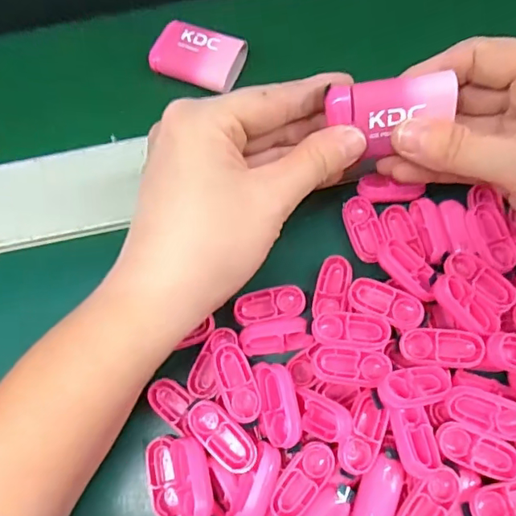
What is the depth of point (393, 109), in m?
0.210
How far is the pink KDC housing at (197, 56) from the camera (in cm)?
29.7
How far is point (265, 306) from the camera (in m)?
0.239
